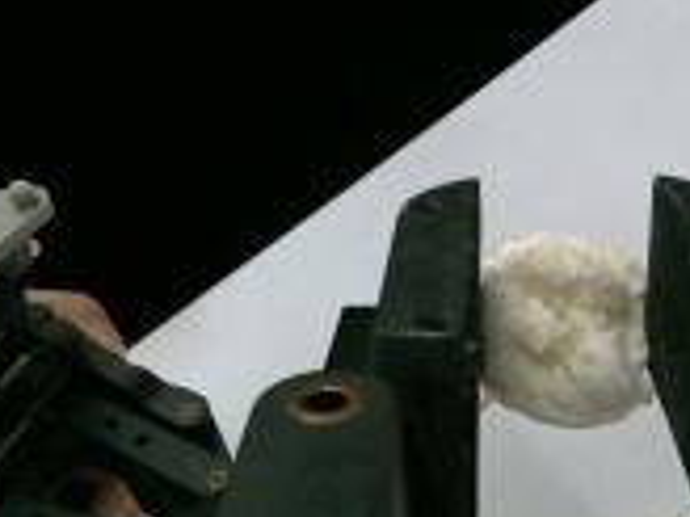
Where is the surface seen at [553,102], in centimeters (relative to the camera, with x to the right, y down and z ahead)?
(10.9, -8.1, 46.5)

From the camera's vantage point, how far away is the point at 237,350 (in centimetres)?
46.6

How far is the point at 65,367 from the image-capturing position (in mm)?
247

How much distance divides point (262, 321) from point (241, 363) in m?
0.028

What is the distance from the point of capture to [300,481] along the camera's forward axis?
63mm

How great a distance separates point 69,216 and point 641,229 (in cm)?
94.2

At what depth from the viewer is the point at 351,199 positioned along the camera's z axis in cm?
51.7

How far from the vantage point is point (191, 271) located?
48.78 inches

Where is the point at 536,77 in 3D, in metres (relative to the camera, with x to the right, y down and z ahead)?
(0.107, -0.101, 0.495)

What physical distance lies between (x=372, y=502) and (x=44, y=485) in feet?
0.656

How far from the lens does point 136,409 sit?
0.247 m

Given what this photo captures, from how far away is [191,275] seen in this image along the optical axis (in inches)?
48.87

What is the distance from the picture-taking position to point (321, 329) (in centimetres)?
43.5

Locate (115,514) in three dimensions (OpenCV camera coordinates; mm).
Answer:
(-57, 65, 251)

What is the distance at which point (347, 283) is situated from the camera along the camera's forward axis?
451mm
